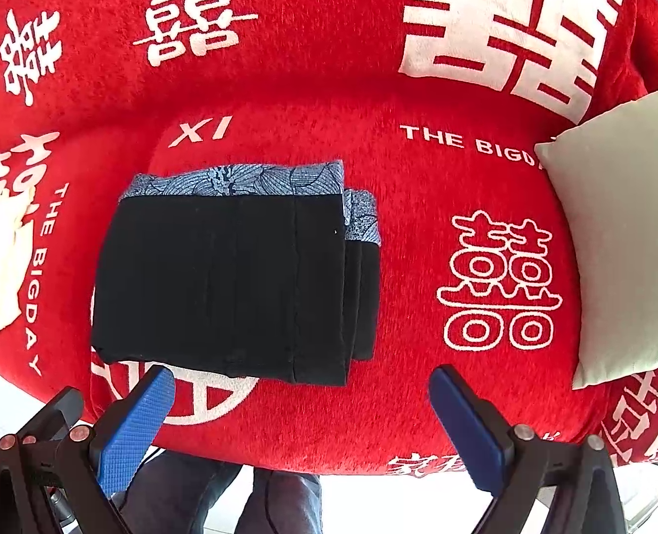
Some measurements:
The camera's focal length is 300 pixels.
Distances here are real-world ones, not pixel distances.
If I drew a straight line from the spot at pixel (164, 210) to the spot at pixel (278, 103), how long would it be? Best guess: 24.4 cm.
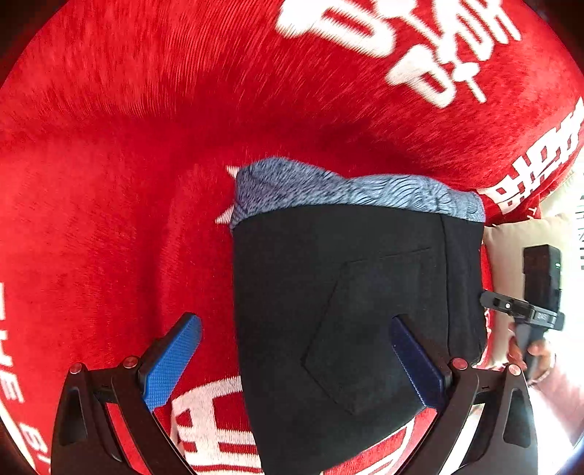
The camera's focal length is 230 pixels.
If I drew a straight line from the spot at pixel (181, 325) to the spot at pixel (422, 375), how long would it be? Best guess: 10.8 cm.
